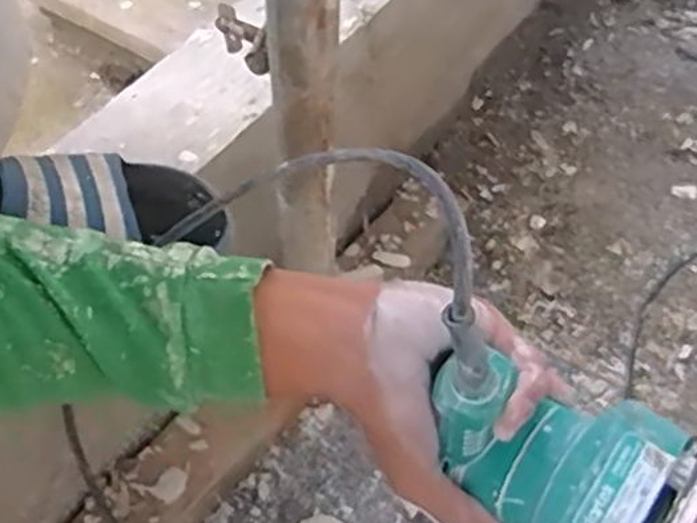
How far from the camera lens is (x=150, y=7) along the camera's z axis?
124.2cm

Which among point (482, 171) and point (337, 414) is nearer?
point (337, 414)

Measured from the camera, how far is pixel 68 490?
1.993ft

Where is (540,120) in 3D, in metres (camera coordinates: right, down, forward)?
(0.223, -0.167, 0.931)

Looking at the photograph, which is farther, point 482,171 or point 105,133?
point 482,171

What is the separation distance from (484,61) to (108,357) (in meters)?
0.685

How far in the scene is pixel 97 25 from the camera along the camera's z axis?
1.234 metres

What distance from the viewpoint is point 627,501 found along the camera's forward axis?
14.11 inches

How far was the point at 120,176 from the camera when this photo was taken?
490 mm

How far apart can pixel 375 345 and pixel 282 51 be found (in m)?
0.185

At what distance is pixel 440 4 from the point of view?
2.432ft

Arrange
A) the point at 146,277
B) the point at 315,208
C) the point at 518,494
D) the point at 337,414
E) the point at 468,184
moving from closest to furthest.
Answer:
the point at 146,277
the point at 518,494
the point at 315,208
the point at 337,414
the point at 468,184

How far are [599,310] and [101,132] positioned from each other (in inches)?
19.18

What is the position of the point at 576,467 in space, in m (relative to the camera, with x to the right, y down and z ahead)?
(0.100, 0.090, 0.367)

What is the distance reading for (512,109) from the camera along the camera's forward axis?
931mm

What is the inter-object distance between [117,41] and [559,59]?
69.1cm

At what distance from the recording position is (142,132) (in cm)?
57.1

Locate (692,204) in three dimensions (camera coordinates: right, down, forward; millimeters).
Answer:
(348, -61, 827)

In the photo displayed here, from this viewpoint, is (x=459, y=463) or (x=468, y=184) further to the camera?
(x=468, y=184)

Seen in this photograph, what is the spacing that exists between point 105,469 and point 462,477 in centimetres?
33.3

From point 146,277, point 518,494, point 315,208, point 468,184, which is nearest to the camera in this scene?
point 146,277

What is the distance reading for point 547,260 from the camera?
82.0cm

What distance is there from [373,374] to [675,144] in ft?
2.117
